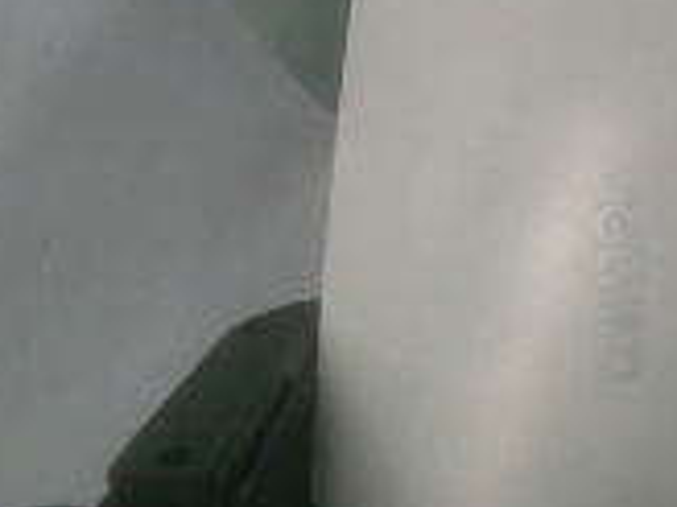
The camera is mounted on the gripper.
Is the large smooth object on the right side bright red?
No, it's pale grey or off-white.
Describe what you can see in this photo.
A large, smooth, pale object with faint lettering running down it fills the right side of a blurry close-up. A dark, angular piece, possibly part of the gripper, sticks out from behind it at the bottom. The rest is mostly a plain grey background, with a greenish patch at the top.
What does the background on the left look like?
It is a plain, blurry grey surface with no clear pattern.
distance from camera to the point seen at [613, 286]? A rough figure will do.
0.08 meters
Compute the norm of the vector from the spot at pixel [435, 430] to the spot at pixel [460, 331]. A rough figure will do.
0.01 meters
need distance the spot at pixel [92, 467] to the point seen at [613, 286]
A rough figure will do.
0.09 meters
